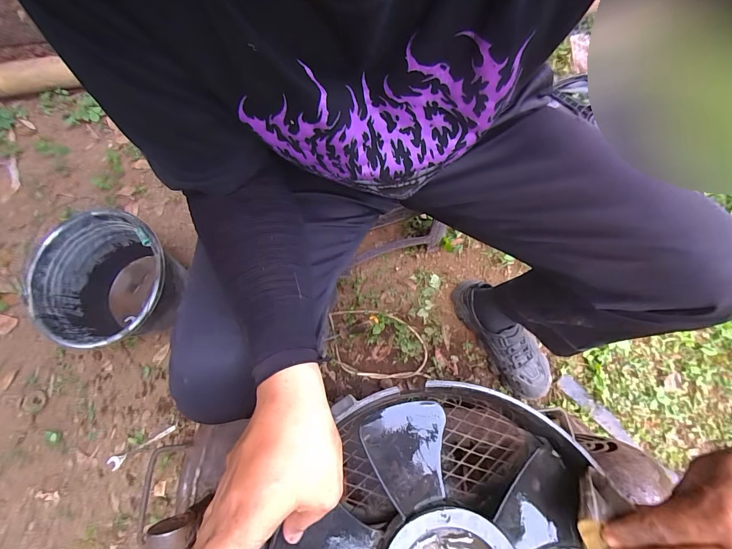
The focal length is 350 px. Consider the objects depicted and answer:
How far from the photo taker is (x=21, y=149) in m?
0.82

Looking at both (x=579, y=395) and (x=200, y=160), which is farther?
(x=579, y=395)

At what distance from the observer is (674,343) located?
0.81 meters

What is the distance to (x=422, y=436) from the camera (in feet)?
1.04

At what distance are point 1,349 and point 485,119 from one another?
3.655 feet

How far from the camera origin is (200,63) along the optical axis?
0.752 ft

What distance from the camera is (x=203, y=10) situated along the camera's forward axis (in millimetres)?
200

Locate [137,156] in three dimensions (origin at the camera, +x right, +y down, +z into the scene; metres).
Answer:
(-0.606, -0.312, 0.907)

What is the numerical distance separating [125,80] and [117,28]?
3.5 cm

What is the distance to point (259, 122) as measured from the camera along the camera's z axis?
288 millimetres

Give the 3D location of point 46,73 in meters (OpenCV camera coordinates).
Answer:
(-0.761, -0.480, 0.813)

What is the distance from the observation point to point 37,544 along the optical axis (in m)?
0.72

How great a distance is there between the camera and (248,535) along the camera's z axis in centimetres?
21.8

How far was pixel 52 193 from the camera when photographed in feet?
2.71

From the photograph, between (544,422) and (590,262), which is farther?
(590,262)

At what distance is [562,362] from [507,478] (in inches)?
23.46

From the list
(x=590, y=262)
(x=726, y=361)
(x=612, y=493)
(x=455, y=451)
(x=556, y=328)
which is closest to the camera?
(x=612, y=493)

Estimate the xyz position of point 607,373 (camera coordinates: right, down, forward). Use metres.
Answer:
(0.555, 0.227, 0.804)

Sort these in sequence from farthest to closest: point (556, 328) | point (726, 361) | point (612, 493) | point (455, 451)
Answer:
1. point (726, 361)
2. point (556, 328)
3. point (455, 451)
4. point (612, 493)

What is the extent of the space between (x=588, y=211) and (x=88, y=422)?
3.451 feet

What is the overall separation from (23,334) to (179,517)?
71.1cm

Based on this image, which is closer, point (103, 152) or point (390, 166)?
point (390, 166)

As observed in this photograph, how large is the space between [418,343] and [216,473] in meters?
0.49
